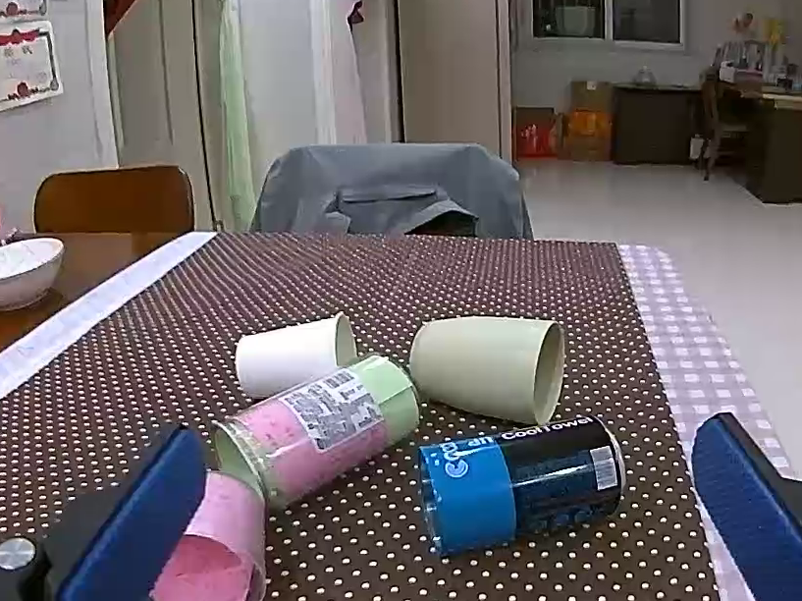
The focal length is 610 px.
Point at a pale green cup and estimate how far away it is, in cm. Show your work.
Location: (492, 366)
Edge pixels: (483, 416), (489, 316)
Apparent size = √((489 − 483)² + (416 − 316)²) = 100 px
Real size ≈ 7.2 cm
Distance = focal length × real size / apparent size = 610 × 7.2 / 100 = 43.9 cm
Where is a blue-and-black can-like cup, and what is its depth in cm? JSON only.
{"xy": [521, 484], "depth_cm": 30.0}
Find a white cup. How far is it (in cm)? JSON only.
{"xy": [295, 355], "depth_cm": 44.0}
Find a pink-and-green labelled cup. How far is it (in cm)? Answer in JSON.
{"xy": [320, 428], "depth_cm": 34.9}
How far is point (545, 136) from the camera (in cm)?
472.1
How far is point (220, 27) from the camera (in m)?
2.258
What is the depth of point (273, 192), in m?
1.111
